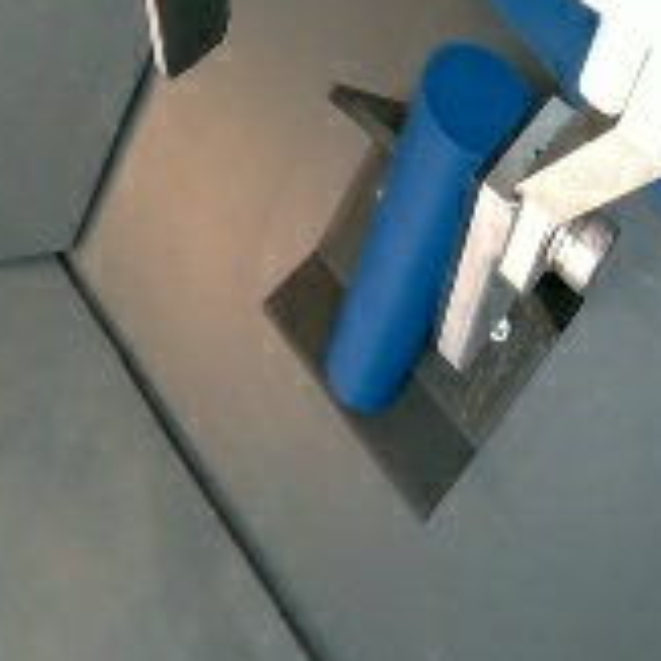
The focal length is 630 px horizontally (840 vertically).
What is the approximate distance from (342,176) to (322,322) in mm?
63

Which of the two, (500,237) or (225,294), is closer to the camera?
(500,237)

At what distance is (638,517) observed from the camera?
0.305 m

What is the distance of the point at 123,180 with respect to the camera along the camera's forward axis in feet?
1.405

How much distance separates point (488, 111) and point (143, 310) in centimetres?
29.3

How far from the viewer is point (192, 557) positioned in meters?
0.401

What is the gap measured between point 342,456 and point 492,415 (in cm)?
9.2

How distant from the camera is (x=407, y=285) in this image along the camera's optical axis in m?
0.249

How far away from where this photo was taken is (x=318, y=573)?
391 millimetres

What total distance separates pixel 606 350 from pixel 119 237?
0.312 m

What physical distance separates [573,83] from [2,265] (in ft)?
1.315

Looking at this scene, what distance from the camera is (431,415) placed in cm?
33.3

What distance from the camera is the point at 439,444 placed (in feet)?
1.076

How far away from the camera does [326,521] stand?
0.383 m

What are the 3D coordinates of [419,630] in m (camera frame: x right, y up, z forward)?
(0.049, -0.125, 0.363)

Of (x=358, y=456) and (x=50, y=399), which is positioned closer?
(x=358, y=456)

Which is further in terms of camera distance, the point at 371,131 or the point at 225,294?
the point at 225,294

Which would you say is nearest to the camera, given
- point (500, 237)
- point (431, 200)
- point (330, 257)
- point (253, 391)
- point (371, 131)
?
point (500, 237)

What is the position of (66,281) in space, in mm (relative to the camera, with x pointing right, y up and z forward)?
(-196, 27, 457)

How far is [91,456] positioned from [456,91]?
314mm

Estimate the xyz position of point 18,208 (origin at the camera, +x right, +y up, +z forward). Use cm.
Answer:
(-22.3, 6.5, 43.3)

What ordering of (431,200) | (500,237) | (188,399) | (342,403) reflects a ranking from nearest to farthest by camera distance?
1. (500,237)
2. (431,200)
3. (342,403)
4. (188,399)

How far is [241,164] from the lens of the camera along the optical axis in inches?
15.05
